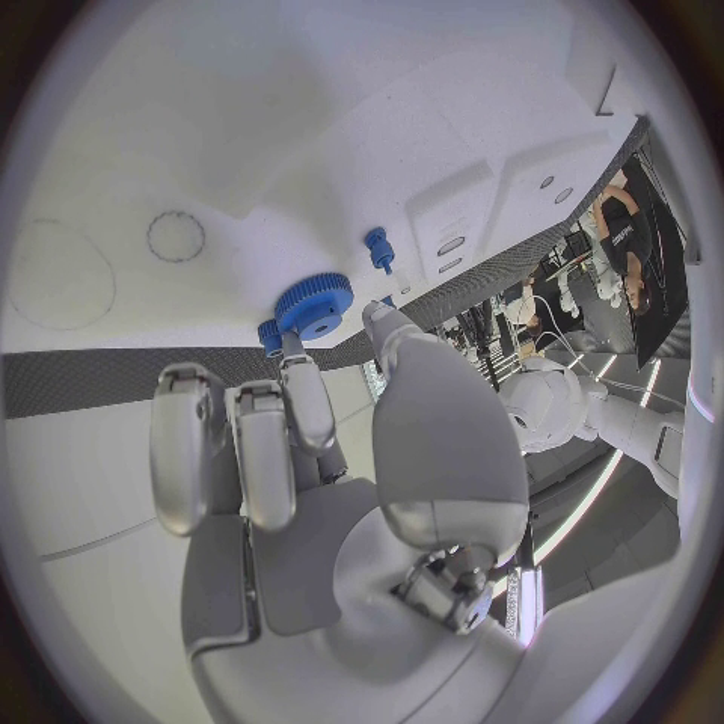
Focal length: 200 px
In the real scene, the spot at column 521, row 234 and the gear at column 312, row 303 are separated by 228 millimetres, point to point.
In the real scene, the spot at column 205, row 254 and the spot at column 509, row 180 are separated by 168 millimetres, point to point.
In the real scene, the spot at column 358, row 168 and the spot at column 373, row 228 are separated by 40 millimetres, point to point.
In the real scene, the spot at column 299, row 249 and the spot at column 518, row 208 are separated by 170 millimetres, point to point.
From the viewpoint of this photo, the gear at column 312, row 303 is 132 millimetres away.
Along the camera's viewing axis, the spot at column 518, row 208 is 116 millimetres out.
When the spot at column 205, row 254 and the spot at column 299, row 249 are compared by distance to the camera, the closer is the spot at column 205, row 254.
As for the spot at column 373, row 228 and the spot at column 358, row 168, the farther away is the spot at column 373, row 228.
